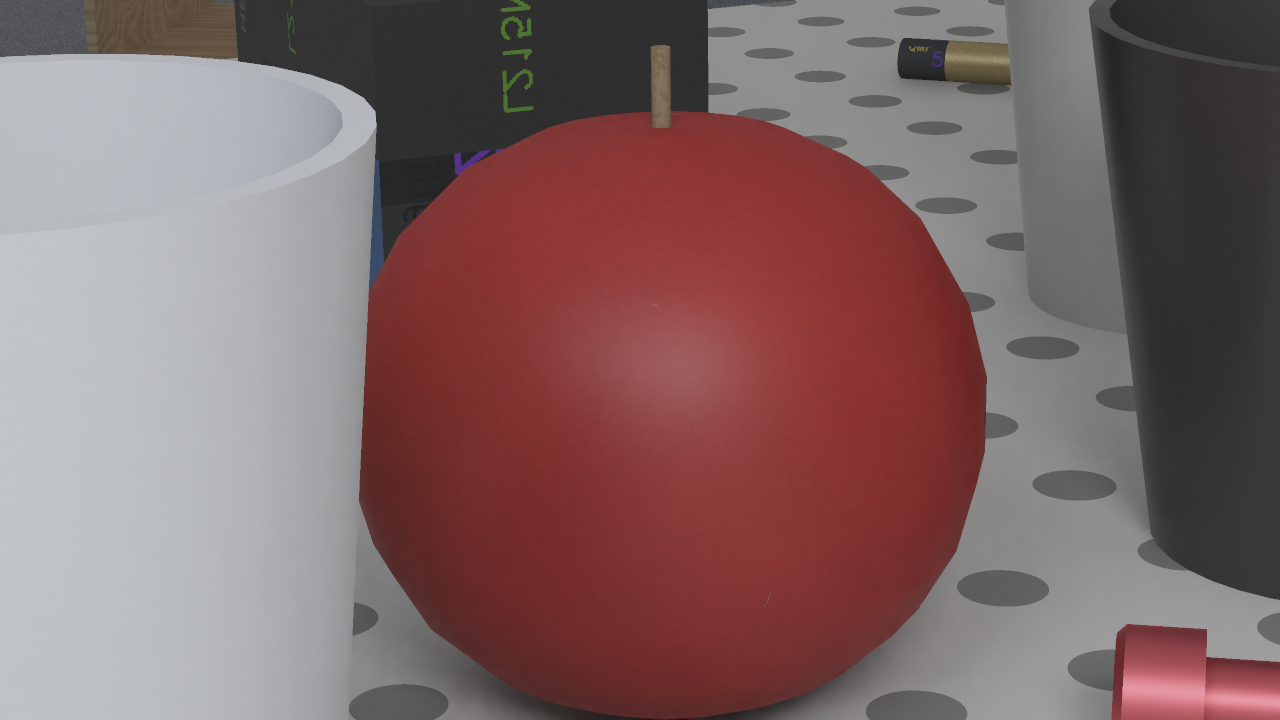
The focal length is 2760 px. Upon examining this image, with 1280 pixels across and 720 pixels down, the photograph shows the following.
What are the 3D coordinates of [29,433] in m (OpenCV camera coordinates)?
(-0.049, 0.006, 0.220)

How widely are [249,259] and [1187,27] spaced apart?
0.777 feet

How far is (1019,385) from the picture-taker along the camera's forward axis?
489 mm

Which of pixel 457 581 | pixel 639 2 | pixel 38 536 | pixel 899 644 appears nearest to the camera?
pixel 38 536

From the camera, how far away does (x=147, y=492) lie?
0.226 m

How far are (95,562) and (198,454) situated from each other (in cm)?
1.2

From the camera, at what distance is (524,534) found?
0.330 metres

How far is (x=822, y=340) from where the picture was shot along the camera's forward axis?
32.9 centimetres

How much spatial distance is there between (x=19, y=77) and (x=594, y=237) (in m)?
0.083

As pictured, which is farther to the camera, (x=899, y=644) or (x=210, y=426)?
(x=899, y=644)

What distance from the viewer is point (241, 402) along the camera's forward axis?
0.750 feet

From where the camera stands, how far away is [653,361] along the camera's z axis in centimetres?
32.4

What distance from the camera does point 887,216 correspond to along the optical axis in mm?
347

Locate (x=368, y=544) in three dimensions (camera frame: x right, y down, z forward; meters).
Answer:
(-0.042, 0.028, 0.425)

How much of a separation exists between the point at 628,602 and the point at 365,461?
0.136ft

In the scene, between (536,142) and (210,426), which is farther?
(536,142)

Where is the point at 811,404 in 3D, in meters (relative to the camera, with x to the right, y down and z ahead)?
(0.020, 0.005, 0.327)

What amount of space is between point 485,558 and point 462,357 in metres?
0.024

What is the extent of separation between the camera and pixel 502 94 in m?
0.499

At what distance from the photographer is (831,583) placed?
33.4 cm

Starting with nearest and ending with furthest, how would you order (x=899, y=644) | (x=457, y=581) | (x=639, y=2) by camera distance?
(x=457, y=581) < (x=899, y=644) < (x=639, y=2)

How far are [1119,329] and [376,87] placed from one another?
0.145 metres
